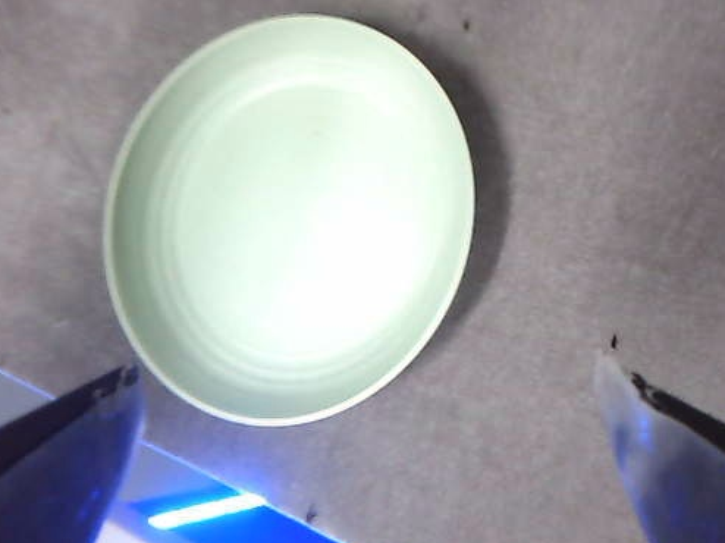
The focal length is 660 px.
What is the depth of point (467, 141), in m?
0.31
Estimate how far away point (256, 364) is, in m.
0.33
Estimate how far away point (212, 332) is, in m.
0.34
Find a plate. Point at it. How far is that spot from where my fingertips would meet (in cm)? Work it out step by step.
Where the fingertips would meet: at (376, 382), depth ≈ 13.4 cm
Plate: at (288, 212), depth ≈ 33.3 cm
Ahead = object depth - fingertip depth = 33.3 - 13.4 = 19.9 cm
Right of the fingertips ≈ -4.5 cm
Down from the fingertips ≈ -4.7 cm
Distance = √(ahead² + right² + down²) = √(19.9² + (-4.5)² + (-4.7)²) = 20.9 cm
